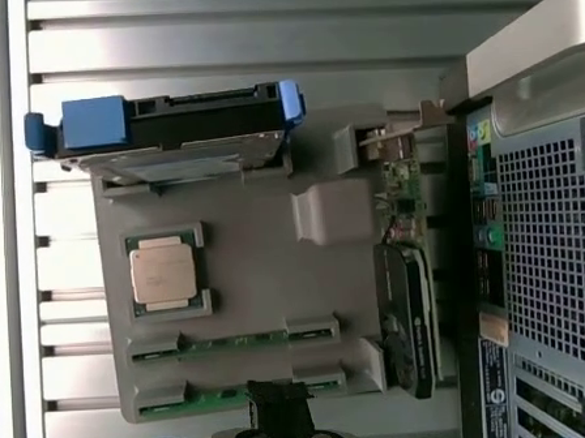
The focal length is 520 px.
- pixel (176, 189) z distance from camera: 14 inches
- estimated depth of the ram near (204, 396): 14 inches
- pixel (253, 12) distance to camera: 15 inches
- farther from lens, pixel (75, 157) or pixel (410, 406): pixel (410, 406)
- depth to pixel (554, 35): 10 inches
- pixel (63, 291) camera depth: 14 inches
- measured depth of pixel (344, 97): 15 inches
